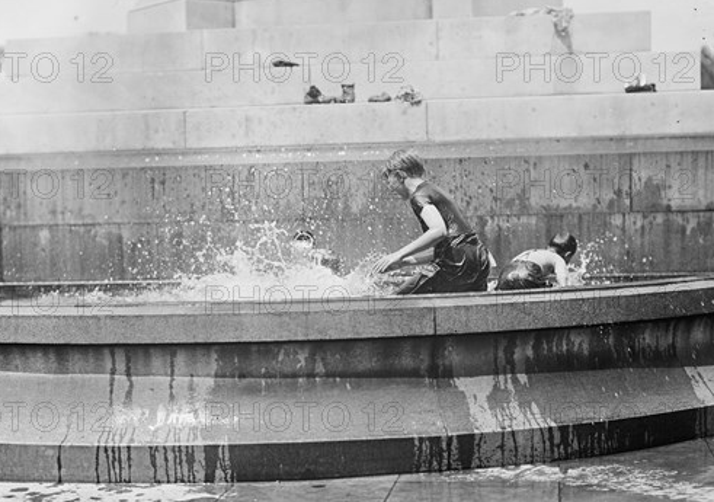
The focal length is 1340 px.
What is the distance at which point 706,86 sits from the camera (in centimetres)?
7863

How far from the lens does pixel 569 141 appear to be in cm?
1351

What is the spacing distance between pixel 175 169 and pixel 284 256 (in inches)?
56.0

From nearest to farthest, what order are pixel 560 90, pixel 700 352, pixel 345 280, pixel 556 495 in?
pixel 556 495
pixel 700 352
pixel 345 280
pixel 560 90

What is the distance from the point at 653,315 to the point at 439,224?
1749 mm

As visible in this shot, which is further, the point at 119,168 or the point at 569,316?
the point at 119,168

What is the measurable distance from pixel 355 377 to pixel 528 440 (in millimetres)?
1140

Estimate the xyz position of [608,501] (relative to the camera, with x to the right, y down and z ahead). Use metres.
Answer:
(1.39, 1.38, 7.43)

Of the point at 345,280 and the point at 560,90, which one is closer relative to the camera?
the point at 345,280

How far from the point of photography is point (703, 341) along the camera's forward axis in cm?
944

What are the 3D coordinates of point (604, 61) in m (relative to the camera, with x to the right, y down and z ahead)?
(2.69, -2.06, 14.63)

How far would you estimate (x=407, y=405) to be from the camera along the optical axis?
8323 millimetres

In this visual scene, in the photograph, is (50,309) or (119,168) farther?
(119,168)

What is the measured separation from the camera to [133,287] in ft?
43.3

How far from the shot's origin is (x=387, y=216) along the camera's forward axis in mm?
13219

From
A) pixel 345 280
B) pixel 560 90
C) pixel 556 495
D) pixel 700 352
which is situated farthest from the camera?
pixel 560 90

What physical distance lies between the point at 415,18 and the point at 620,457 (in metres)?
8.05

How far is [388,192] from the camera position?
13.2m

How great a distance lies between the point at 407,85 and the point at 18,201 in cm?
432

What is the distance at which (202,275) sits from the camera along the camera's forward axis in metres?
13.4

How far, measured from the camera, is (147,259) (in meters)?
13.6

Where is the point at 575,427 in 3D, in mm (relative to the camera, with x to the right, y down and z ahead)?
(1373, 1107, 8464)

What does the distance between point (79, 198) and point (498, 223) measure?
169 inches
